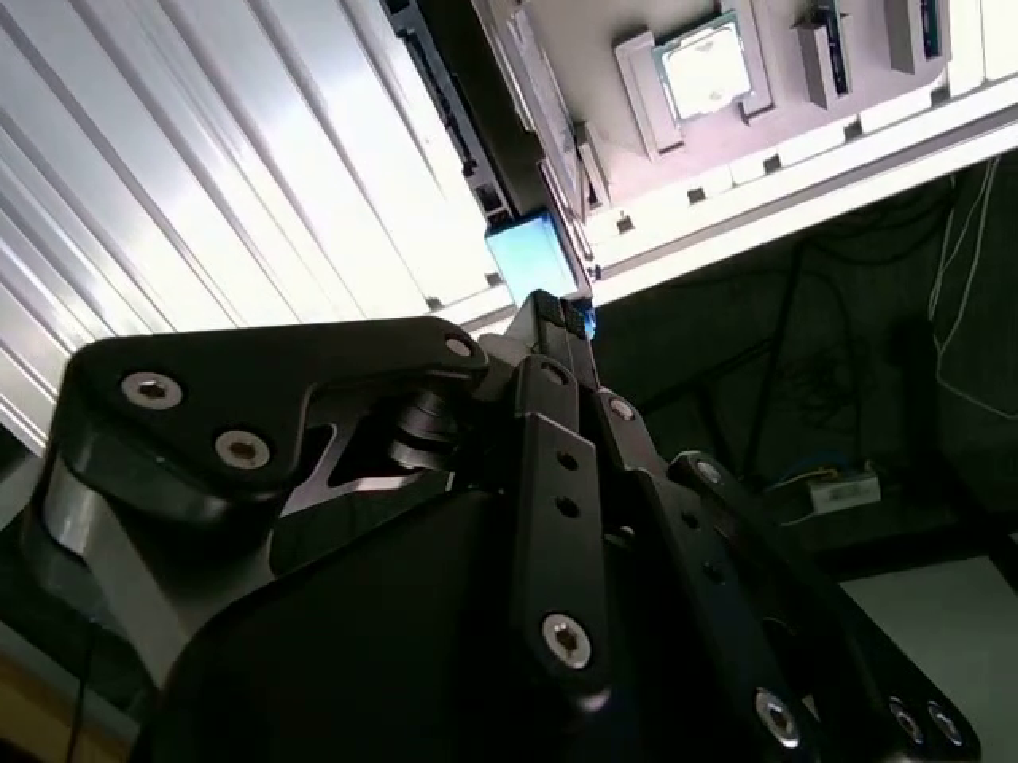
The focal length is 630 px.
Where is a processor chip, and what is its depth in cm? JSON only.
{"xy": [702, 67], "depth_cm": 28.0}
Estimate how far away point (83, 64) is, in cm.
31.4
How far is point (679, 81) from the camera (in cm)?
28.3
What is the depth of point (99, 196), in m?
0.352
